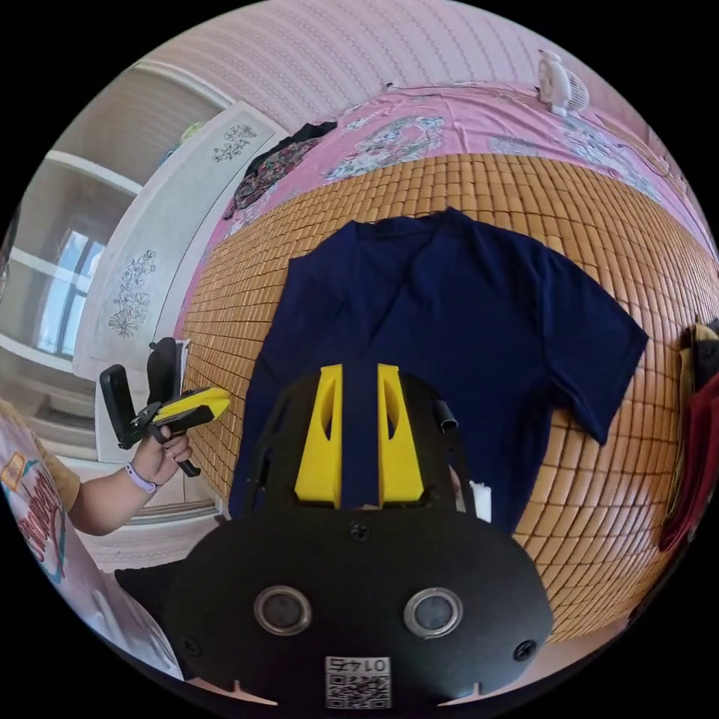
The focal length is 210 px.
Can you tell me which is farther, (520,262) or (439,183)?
(439,183)

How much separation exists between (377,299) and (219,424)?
17.01 inches

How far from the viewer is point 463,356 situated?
8.37 inches

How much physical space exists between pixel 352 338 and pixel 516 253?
24.1cm

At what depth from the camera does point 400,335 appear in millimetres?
254

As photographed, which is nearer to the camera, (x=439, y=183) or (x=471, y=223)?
(x=471, y=223)

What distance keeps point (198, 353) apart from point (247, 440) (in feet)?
1.40

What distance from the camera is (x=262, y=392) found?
13.38 inches

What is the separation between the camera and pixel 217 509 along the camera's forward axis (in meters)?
1.19

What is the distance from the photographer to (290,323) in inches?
13.67

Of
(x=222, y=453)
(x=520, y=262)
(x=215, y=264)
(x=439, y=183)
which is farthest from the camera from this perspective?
(x=215, y=264)

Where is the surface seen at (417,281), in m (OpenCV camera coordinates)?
(0.072, -0.108, 0.251)

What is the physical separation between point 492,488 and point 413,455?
17.6cm

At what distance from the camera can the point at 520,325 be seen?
0.18 meters

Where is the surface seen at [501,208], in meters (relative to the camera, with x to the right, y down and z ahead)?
(0.200, -0.224, 0.208)

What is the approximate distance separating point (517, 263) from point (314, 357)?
300 millimetres

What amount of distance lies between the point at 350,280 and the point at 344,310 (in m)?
0.05

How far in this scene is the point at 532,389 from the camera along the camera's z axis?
0.554 feet

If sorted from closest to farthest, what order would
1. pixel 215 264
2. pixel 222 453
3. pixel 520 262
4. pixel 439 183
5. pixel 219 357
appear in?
pixel 520 262 < pixel 439 183 < pixel 222 453 < pixel 219 357 < pixel 215 264

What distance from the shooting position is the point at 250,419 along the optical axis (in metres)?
0.34

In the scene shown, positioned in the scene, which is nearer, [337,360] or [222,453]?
[337,360]

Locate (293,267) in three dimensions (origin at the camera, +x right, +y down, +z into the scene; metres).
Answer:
(-0.134, -0.193, 0.375)

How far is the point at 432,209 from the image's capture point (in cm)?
26.0
